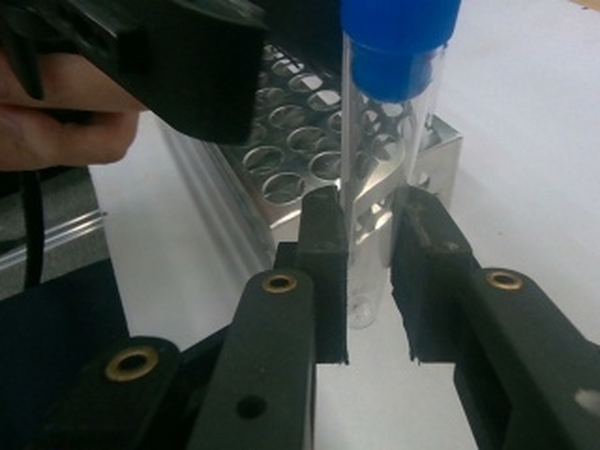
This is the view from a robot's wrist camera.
Question: Which is at a greater distance from the camera, the point at column 30, row 340 or the point at column 494, row 284?
A. the point at column 30, row 340 B. the point at column 494, row 284
Answer: A

Question: How do the point at column 182, row 272 and the point at column 287, row 195 compare, which is closer to the camera?
A. the point at column 182, row 272 B. the point at column 287, row 195
Answer: B

Question: How far does the camera sit from the point at column 572, row 366?
A. 4.9 centimeters B. 8.6 centimeters
Answer: A

Question: How far is the point at column 432, row 400 from me, looking through this camera?
A. 18.0 centimeters B. 12.6 centimeters C. 8.8 centimeters D. 6.1 centimeters
Answer: A

Question: camera to the point at column 235, row 177 distance pls
A. 55.7 centimeters B. 19.8 centimeters C. 93.5 centimeters D. 33.2 centimeters
Answer: B

